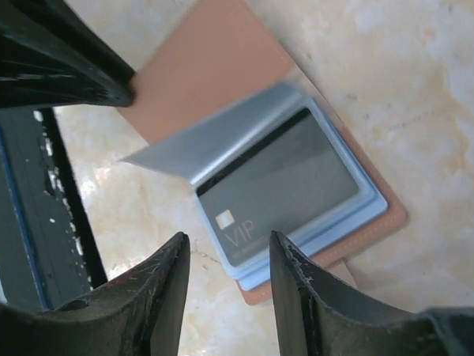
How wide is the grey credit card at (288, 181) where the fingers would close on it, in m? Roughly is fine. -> 0.05
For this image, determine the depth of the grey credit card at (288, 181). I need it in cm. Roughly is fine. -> 19
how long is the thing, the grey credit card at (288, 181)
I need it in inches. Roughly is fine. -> 3
